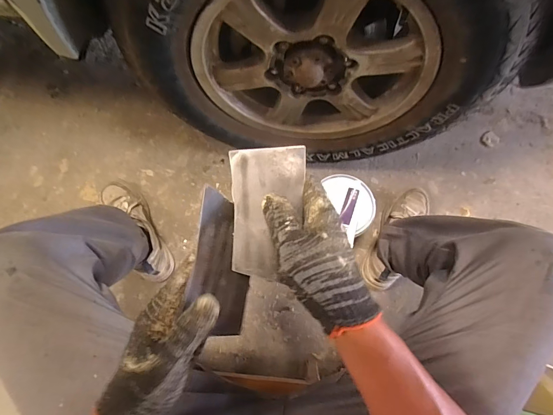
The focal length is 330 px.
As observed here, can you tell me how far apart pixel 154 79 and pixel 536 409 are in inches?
38.16

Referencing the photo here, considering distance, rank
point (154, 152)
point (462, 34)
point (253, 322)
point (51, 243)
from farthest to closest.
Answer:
1. point (154, 152)
2. point (253, 322)
3. point (462, 34)
4. point (51, 243)

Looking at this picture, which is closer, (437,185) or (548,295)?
(548,295)

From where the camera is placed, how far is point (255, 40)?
0.537 metres

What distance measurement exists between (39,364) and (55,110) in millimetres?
800

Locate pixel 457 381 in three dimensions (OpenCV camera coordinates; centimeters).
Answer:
(19.1, 18.5, 35.5)

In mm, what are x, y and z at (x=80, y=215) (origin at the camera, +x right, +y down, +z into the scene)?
(-334, 14, 550)

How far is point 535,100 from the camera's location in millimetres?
950

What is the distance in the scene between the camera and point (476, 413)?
34.2cm

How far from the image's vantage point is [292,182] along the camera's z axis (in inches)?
11.98

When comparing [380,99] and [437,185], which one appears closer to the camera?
[380,99]

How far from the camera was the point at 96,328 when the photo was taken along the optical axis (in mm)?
360

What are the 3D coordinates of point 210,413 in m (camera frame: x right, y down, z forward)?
(-0.077, 0.239, 0.380)

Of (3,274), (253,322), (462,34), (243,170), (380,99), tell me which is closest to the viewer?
(243,170)

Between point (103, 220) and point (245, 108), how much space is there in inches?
14.74

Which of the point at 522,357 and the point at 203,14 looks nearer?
the point at 522,357

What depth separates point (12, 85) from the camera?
0.890 metres

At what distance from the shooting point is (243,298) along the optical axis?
12.48 inches

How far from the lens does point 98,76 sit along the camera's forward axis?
926mm

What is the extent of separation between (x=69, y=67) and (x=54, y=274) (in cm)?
78.5

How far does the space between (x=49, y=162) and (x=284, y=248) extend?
0.876m

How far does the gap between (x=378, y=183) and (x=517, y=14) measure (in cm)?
52.5

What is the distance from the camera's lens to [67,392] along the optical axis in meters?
0.333
